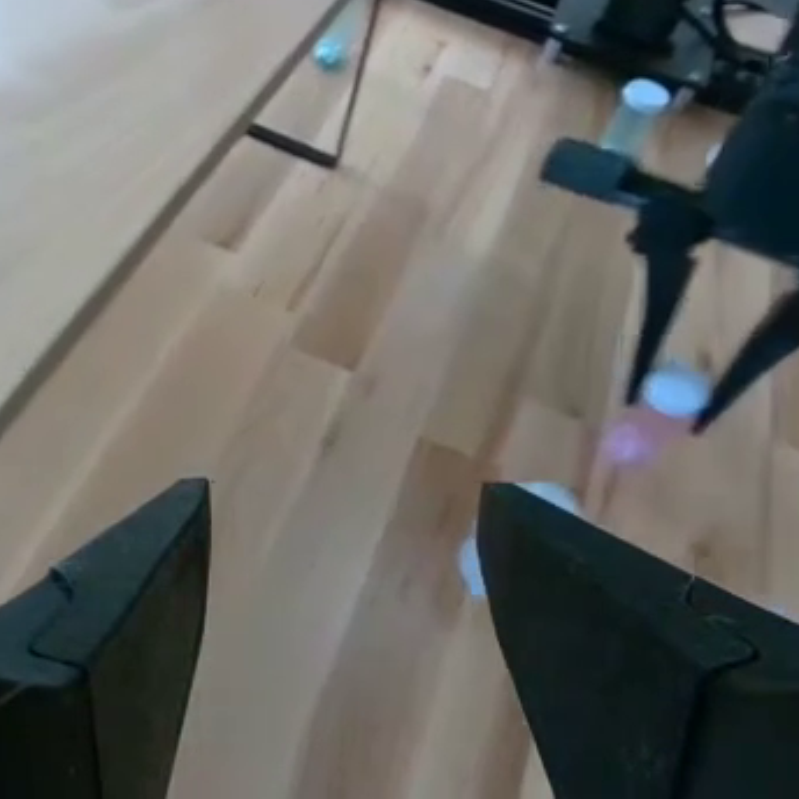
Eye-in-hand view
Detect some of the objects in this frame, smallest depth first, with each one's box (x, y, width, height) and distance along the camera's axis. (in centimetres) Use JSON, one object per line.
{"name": "clear bottle with blue cap", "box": [599, 79, 72, 81], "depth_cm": 47.3}
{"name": "white round lid", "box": [622, 79, 49, 35], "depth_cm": 47.5}

